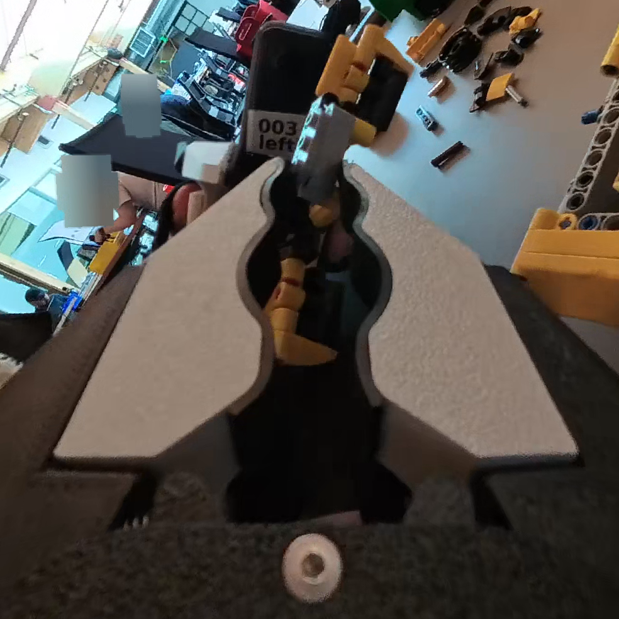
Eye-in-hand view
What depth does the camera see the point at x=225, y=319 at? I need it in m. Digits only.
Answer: 0.085
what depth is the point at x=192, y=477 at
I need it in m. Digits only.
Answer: 0.066
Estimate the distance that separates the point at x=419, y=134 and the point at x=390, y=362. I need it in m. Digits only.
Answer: 0.330
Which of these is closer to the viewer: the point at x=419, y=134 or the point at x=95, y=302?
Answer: point at x=95, y=302
